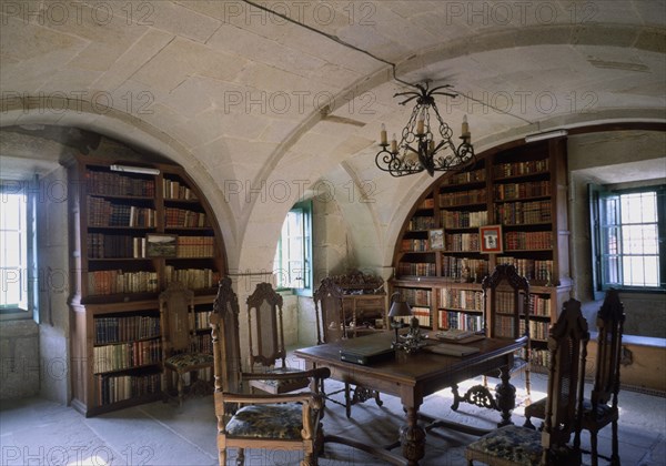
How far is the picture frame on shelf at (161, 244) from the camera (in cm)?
478.9
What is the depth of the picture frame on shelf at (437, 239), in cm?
632.8
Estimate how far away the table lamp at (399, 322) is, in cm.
302.9
